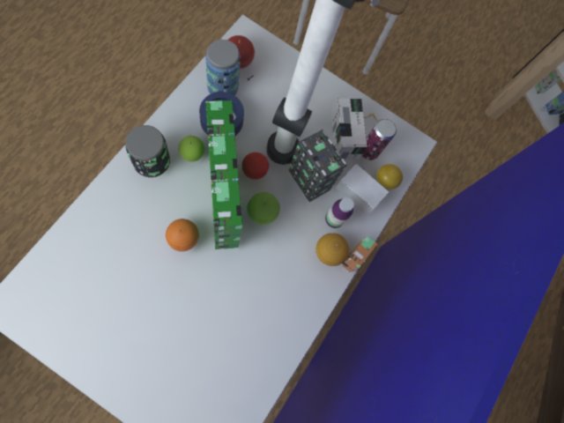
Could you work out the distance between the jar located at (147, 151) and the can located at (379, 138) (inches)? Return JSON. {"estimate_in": 20.9}
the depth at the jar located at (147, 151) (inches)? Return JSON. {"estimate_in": 40.5}
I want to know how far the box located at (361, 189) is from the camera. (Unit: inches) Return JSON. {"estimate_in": 44.4}
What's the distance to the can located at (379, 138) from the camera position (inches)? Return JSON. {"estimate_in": 43.3}
